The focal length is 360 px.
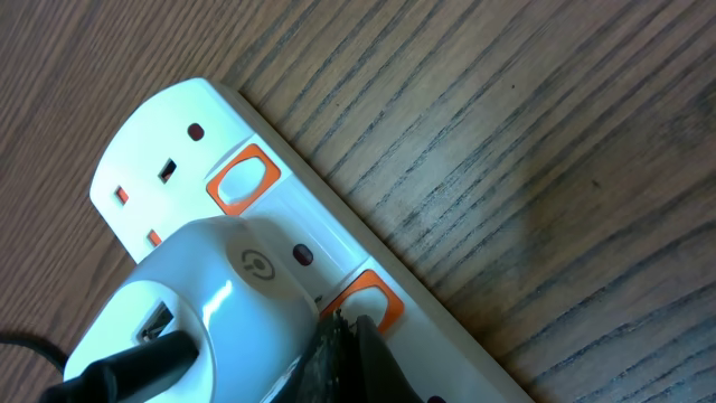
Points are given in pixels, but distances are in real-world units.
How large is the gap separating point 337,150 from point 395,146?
2.1cm

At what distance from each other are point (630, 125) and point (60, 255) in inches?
9.54

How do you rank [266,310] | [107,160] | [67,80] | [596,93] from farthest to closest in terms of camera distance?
[67,80] → [107,160] → [596,93] → [266,310]

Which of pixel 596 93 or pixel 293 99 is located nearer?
pixel 596 93

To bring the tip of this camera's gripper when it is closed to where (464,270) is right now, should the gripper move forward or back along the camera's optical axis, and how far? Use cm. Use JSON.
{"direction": "forward", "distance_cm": 1.8}

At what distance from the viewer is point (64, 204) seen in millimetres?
179

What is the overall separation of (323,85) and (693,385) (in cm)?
13.6

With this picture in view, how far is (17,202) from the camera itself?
192mm

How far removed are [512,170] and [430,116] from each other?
3.0 cm

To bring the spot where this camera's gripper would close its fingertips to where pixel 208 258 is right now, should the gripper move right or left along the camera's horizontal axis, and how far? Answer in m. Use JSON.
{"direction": "left", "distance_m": 0.032}

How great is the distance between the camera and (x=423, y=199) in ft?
0.381

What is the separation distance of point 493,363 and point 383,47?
0.339 feet

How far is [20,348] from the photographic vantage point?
0.197 meters

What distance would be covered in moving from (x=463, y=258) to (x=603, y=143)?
50 millimetres

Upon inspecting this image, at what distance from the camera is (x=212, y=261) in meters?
0.079

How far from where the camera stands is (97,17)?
16.5cm

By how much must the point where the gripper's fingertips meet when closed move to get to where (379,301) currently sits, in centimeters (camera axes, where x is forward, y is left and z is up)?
(0.5, -0.7, 0.7)

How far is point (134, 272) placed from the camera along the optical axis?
8.5 cm

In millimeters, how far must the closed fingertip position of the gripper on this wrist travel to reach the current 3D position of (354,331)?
1

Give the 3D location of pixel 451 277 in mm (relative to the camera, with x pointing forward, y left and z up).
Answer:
(114, -30, -24)

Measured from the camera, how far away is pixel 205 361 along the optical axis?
73 mm

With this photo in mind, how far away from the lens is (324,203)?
110 mm

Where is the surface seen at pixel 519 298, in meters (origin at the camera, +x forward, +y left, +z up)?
(0.107, -0.049, -0.029)

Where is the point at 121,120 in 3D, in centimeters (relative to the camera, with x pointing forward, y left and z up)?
(16.2, 10.5, 3.6)

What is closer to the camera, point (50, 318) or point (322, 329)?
point (322, 329)

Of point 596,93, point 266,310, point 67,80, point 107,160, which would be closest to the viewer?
point 266,310

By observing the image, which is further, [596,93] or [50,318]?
[50,318]
